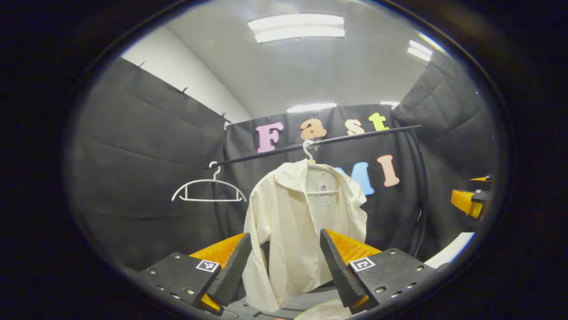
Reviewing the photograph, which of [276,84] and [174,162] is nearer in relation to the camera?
[174,162]

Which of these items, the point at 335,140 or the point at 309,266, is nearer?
the point at 309,266

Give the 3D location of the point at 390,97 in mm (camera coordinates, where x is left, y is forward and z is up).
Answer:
(-2309, 2078, 1580)

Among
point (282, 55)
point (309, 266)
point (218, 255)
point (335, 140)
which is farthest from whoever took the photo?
point (282, 55)

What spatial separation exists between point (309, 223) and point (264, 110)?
3191 mm

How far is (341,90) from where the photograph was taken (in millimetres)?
2352

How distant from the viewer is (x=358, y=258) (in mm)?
75

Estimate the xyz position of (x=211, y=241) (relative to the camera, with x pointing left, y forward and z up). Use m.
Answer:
(0.538, 0.808, -0.672)

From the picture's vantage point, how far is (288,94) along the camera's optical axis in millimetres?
2668

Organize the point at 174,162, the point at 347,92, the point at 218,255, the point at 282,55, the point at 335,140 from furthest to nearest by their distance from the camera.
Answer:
the point at 347,92, the point at 282,55, the point at 174,162, the point at 335,140, the point at 218,255

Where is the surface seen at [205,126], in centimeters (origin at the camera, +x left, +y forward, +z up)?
(73.2, 115.3, 37.3)

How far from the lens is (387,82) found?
5.724 feet

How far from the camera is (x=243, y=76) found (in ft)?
6.774

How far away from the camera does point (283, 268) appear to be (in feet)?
0.930

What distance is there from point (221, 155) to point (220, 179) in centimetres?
27.9

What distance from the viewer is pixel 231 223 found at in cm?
101.5

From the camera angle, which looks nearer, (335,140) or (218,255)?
(218,255)

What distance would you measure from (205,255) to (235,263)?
1.07 inches

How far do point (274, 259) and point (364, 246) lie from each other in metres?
0.303

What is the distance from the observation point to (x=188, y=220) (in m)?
0.716

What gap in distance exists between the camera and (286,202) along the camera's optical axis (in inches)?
14.52

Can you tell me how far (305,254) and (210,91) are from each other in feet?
7.890

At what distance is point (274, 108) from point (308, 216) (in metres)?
3.111
